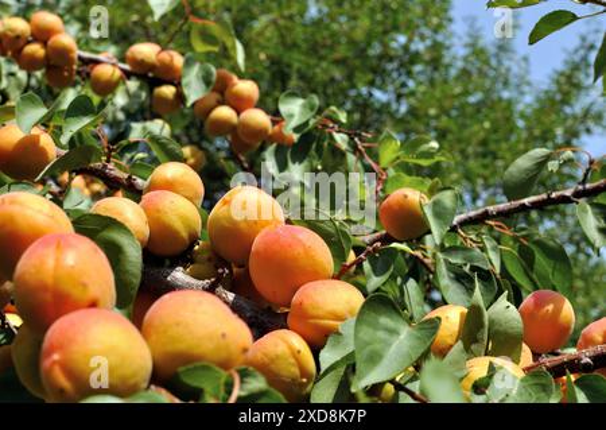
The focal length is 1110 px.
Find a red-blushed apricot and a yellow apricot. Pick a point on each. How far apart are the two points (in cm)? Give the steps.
Red-blushed apricot: at (93, 356), depth ≈ 50.6 cm
Yellow apricot: at (284, 363), depth ≈ 57.2 cm
Offset in the image plane ≈ 8.7 cm
Depth offset = 57.2 - 50.6 = 6.6 cm
Straight-line distance = √(offset in the image plane² + depth offset²) = √(8.7² + 6.6²) = 10.9 cm
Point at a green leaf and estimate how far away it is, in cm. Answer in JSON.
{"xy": [116, 252], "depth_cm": 59.2}
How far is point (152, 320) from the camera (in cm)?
54.7
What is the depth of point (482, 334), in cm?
63.3
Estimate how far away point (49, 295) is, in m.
0.528
